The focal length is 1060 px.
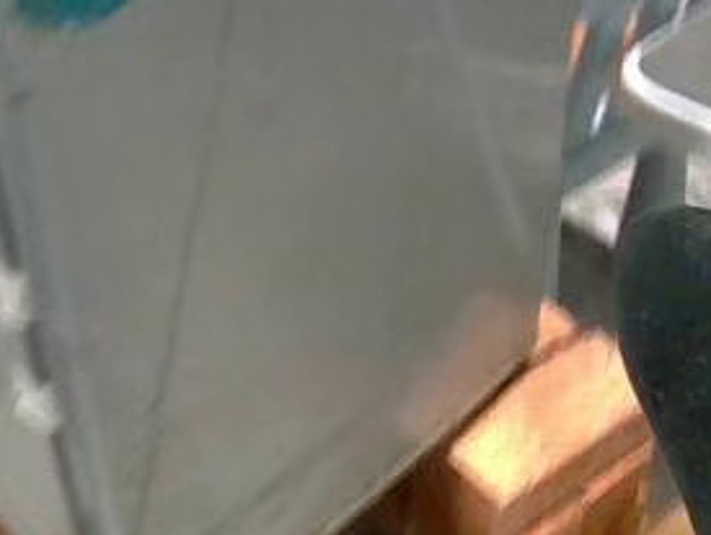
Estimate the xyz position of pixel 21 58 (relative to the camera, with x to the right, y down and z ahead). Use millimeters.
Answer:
(-135, -85, 409)

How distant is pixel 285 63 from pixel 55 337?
17.9cm

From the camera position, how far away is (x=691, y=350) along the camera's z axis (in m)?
0.095

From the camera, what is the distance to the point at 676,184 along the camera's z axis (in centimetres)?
118.8

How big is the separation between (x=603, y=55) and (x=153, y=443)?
56.9cm

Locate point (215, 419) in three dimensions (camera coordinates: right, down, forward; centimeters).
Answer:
(-8.3, 9.0, 62.2)

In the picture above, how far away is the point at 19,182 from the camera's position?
443mm

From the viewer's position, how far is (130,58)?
448 mm

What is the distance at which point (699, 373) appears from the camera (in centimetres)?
9.3

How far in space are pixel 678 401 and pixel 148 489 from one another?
543 mm

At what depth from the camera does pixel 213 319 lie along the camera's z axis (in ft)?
1.886

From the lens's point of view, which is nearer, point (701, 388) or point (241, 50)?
point (701, 388)

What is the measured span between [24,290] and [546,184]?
46.8cm

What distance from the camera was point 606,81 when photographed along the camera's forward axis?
3.216ft

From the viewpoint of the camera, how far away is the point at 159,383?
1.861 ft

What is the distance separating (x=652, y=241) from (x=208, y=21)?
39.6 cm

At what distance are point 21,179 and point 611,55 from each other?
0.657 metres

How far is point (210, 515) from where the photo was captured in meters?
0.666

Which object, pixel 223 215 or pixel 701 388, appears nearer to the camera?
pixel 701 388

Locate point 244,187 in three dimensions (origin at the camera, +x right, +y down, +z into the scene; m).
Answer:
(-0.058, -0.042, 0.543)
